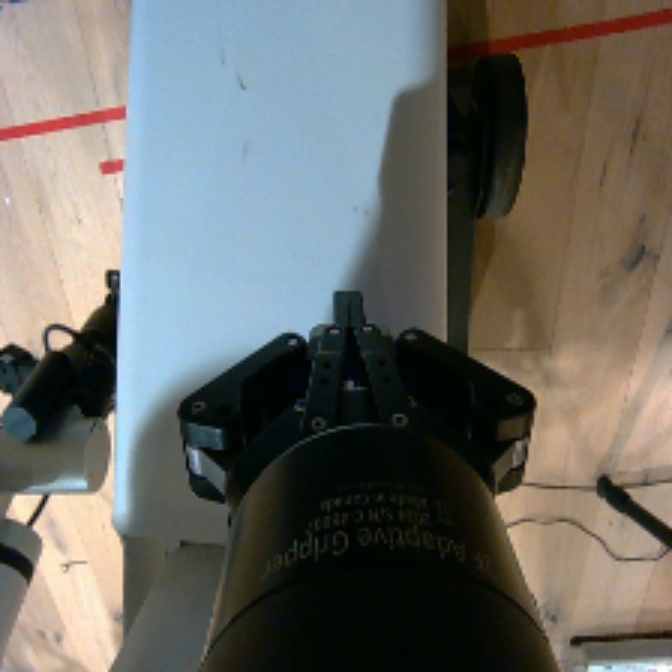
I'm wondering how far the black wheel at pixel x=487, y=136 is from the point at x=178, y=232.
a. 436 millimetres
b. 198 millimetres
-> a.
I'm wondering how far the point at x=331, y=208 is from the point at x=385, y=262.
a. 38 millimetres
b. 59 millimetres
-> a.
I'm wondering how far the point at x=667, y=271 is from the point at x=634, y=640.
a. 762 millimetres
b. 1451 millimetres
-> a.
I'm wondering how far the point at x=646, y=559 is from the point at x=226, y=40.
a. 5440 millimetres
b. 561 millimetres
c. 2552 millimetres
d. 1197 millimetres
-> d.
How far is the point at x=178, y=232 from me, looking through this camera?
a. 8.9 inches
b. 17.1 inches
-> a.
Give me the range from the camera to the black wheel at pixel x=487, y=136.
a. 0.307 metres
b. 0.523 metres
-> b.
